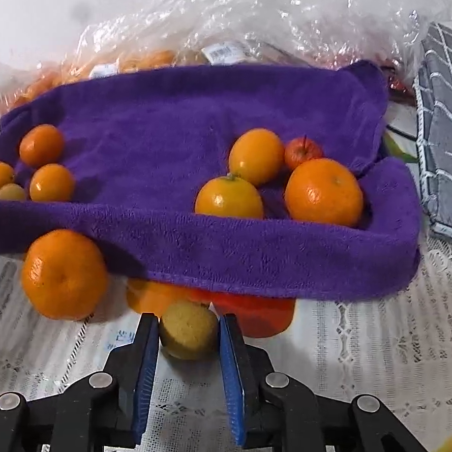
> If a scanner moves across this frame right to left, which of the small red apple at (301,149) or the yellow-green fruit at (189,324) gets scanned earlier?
the small red apple
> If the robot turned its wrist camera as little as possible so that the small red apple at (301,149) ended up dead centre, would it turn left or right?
right
